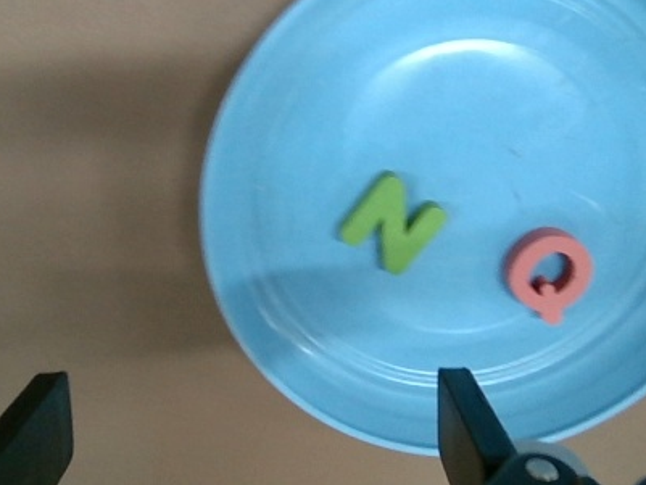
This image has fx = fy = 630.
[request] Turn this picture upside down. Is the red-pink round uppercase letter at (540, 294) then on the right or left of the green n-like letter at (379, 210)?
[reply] left
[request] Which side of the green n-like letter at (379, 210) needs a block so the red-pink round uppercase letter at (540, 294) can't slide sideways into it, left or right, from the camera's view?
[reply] right
